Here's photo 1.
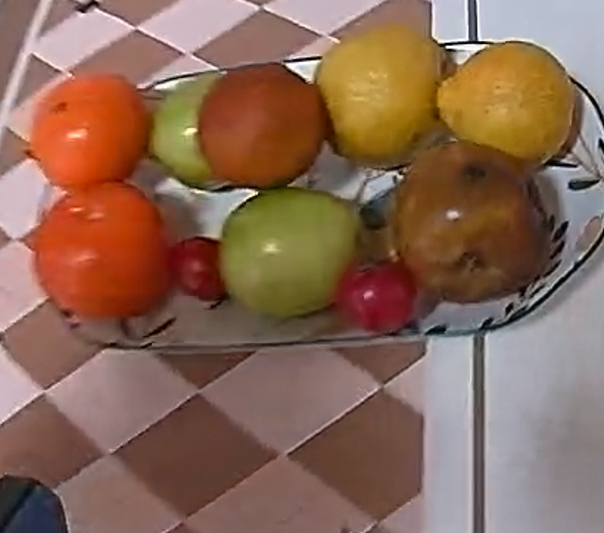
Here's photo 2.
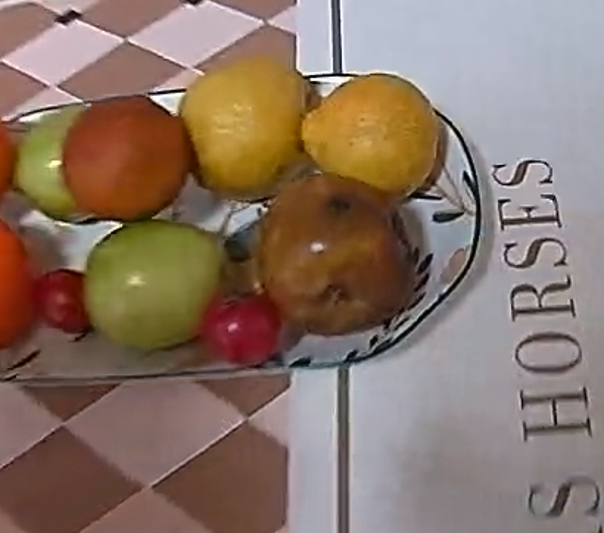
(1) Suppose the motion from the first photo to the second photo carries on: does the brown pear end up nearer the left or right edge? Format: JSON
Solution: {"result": "left"}
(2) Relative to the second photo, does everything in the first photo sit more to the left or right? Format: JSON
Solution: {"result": "right"}
